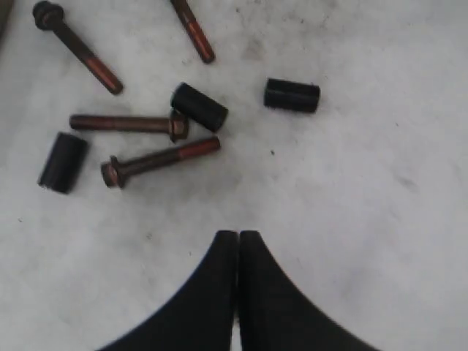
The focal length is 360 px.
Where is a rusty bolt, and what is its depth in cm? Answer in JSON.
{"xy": [174, 126], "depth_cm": 22.4}
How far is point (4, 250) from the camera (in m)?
0.22
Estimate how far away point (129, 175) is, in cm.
22.1
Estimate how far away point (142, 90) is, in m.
0.24
